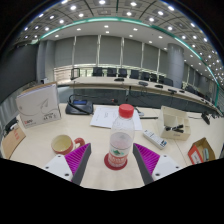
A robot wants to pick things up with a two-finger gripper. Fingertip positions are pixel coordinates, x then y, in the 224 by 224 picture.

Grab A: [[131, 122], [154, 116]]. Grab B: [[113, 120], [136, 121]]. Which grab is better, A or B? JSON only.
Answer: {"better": "B", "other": "finger_hits_object"}

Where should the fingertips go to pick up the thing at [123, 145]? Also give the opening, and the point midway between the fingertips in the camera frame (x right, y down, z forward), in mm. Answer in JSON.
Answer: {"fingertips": [[112, 119], [136, 123]], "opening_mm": 54, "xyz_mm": [25, 21, 185]}

